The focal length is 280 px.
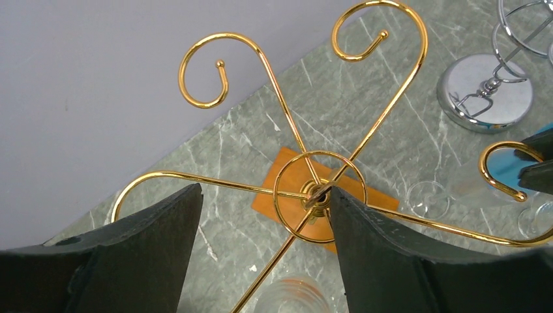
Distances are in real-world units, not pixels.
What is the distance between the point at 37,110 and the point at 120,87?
96 mm

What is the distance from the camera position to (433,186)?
0.467m

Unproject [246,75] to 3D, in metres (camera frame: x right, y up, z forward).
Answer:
(-0.053, 0.152, 0.515)

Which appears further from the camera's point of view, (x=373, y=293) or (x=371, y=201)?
(x=371, y=201)

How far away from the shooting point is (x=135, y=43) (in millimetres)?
342

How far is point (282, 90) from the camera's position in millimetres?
553

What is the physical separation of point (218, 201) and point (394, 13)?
1.670ft

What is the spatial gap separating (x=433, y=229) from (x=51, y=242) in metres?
0.696

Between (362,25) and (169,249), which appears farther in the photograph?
(362,25)

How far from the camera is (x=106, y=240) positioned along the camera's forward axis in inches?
2.95

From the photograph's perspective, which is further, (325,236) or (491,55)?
(491,55)

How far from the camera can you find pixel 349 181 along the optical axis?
0.468 meters

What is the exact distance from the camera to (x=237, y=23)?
0.410 meters

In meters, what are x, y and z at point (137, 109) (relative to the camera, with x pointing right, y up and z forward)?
(-0.209, 0.074, 0.425)

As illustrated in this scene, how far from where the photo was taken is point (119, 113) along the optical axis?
41.1 centimetres

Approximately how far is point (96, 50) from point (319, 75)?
1.222 ft

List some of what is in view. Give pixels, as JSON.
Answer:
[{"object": "wine glass rack", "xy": [319, 193]}]

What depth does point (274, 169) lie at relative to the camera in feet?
1.608
